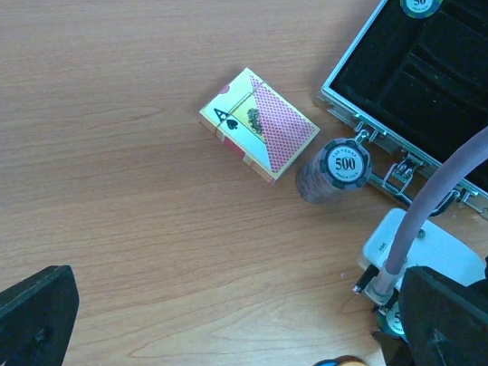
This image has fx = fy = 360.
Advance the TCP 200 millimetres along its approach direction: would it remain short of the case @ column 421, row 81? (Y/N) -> Y
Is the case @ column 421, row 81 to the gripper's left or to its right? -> right
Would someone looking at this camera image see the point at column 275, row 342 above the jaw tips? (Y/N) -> N
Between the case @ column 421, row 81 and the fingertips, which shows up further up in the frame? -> the case @ column 421, row 81
